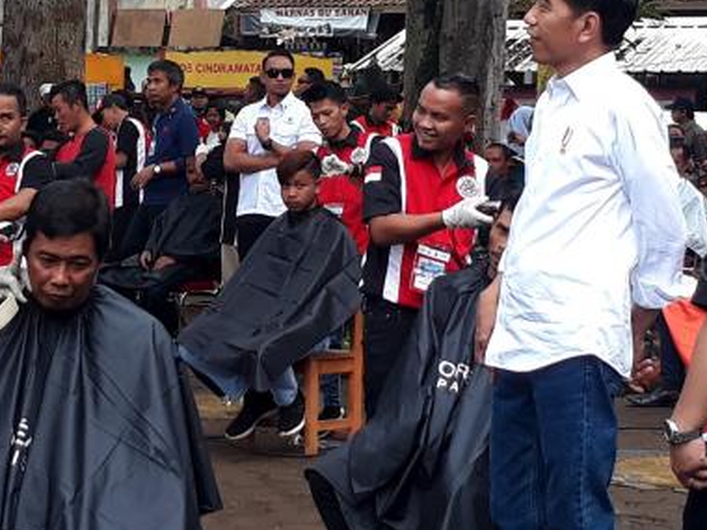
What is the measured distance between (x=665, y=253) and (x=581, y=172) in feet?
0.84

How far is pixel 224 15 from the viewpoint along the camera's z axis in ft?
107

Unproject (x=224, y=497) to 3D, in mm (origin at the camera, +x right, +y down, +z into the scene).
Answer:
(-520, 936, 6967)

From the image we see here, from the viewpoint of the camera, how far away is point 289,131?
391 inches

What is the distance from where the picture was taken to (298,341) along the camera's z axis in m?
7.55

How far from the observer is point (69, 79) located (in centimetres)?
1044

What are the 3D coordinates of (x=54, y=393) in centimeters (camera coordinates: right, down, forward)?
(-75, 32, 436)

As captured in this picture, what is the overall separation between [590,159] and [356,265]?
4014 millimetres

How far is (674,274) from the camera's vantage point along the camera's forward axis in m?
3.81

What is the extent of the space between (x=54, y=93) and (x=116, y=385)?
5.45 m

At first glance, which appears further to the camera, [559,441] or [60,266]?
[60,266]

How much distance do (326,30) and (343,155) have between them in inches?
874

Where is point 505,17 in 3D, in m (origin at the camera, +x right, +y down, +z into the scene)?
(0.97, -1.58, 11.11)

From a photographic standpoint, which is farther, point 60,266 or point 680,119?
point 680,119

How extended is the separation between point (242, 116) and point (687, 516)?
265 inches

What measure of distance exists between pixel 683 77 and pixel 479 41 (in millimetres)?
14816

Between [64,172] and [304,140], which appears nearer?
[64,172]

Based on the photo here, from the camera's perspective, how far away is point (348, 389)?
850 centimetres

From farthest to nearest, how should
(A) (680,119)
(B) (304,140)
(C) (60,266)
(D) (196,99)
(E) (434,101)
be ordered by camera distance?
(D) (196,99), (A) (680,119), (B) (304,140), (E) (434,101), (C) (60,266)

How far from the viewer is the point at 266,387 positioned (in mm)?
7498

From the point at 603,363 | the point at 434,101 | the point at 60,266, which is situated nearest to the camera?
the point at 603,363

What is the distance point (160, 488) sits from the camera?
4.10 m

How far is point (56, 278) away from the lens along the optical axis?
4.44 m
